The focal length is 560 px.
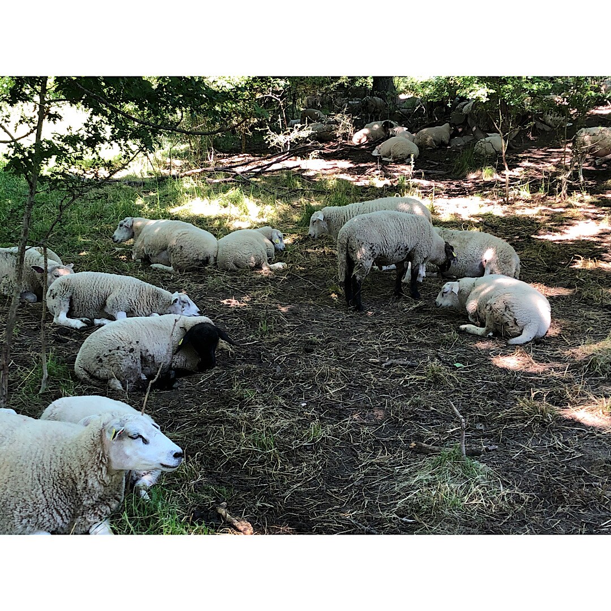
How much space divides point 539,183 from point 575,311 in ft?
16.0

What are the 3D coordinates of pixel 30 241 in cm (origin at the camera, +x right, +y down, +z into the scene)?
(-212, -49, 434)

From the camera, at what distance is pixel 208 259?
25.4 feet

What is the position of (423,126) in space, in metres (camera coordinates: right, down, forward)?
(3.12, -4.73, 14.91)

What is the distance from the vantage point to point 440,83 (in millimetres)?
8391

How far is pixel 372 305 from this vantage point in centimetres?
669

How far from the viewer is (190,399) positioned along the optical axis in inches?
182

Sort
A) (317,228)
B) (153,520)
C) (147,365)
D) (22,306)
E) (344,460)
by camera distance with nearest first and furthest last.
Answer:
(153,520) → (344,460) → (147,365) → (22,306) → (317,228)

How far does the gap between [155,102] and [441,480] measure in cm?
304

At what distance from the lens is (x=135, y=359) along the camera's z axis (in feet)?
15.8

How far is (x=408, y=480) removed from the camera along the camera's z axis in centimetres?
352

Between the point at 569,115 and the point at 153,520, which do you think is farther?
the point at 569,115

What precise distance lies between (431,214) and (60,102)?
6.86 metres

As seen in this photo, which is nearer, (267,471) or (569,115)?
(267,471)

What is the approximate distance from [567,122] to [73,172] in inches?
343

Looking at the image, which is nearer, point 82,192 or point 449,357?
point 82,192

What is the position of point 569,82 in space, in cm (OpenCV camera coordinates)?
(382, -323, 816)

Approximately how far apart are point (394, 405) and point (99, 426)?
91.8 inches

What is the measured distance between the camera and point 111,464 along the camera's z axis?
304 centimetres

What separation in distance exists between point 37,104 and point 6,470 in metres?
2.31

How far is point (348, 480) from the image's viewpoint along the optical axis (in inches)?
142

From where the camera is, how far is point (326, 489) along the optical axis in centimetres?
353

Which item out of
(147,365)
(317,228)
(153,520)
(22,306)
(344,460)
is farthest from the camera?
(317,228)
